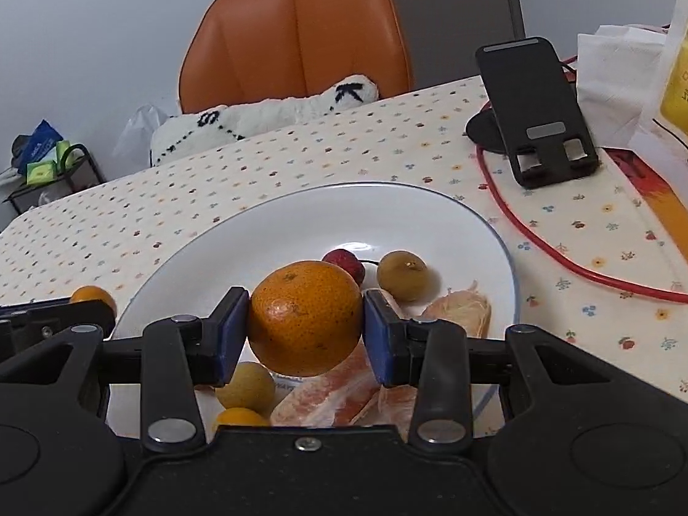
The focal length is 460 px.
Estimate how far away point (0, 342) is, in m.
0.119
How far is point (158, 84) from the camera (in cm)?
174.1
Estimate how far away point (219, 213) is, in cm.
39.2
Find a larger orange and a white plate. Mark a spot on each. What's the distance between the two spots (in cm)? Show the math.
Larger orange: pixel (306, 311), depth: about 12.5 cm
White plate: pixel (371, 219), depth: about 26.8 cm
Difference in the image plane: about 4.1 cm
Depth difference = 26.8 - 12.5 = 14.3 cm
Straight-line distance = sqrt(difference in the image plane^2 + depth difference^2) = sqrt(4.1^2 + 14.3^2) = 14.9 cm
